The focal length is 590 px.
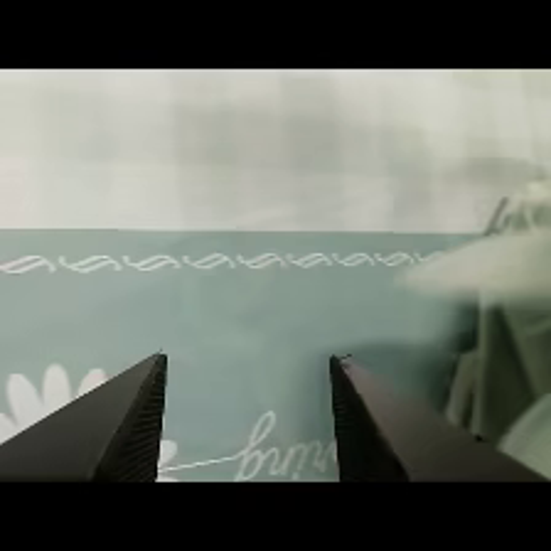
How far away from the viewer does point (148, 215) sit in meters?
0.34

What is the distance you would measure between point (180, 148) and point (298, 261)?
10.1 centimetres

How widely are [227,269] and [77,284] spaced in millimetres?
87

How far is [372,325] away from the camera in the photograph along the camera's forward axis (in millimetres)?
393

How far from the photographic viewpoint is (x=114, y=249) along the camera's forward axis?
1.064ft

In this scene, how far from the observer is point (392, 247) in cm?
41.0

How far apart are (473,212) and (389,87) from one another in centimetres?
11.4

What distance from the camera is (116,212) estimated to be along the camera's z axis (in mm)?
328

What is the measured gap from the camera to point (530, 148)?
0.49 meters

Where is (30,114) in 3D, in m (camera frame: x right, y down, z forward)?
(-0.120, -0.091, 0.313)

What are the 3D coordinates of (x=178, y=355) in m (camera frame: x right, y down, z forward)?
(-0.044, 0.040, 0.332)

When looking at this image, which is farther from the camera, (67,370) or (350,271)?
(350,271)

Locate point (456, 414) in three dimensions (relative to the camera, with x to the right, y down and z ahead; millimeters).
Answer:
(139, 91, 413)

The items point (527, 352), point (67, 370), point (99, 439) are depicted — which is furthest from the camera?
point (527, 352)

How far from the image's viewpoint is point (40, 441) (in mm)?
78

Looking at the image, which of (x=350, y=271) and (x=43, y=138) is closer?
(x=43, y=138)

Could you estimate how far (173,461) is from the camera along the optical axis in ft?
1.06

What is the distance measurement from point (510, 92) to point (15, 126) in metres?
0.39

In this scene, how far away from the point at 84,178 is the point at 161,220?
4.7 centimetres

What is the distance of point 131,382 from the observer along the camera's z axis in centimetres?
10.1

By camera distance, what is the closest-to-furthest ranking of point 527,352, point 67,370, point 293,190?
point 67,370, point 293,190, point 527,352

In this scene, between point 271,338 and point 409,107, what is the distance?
8.15 inches

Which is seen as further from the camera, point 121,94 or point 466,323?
point 466,323
